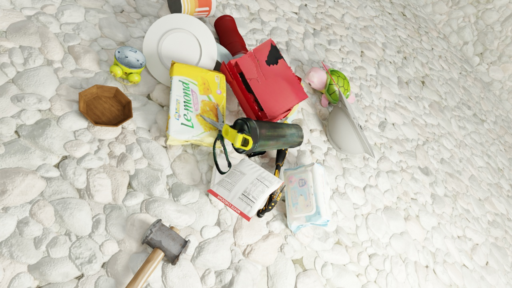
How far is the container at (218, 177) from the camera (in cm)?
95.8
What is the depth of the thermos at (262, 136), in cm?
98.0
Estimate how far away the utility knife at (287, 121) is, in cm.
119.9
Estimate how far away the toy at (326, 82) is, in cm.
139.5
